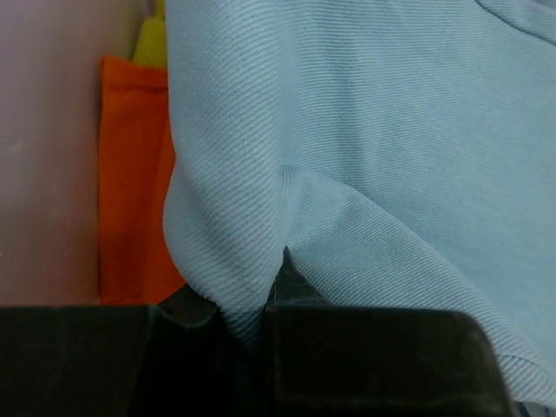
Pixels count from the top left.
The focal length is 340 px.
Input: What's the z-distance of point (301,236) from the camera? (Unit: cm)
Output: About 15 centimeters.
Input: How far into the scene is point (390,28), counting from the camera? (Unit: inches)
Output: About 8 inches.
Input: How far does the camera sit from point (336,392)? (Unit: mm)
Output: About 30 millimeters.
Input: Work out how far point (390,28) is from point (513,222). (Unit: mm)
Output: About 153 millimeters.
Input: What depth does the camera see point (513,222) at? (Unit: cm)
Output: About 23 centimeters.
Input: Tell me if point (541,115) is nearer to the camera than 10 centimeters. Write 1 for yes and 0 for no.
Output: 0
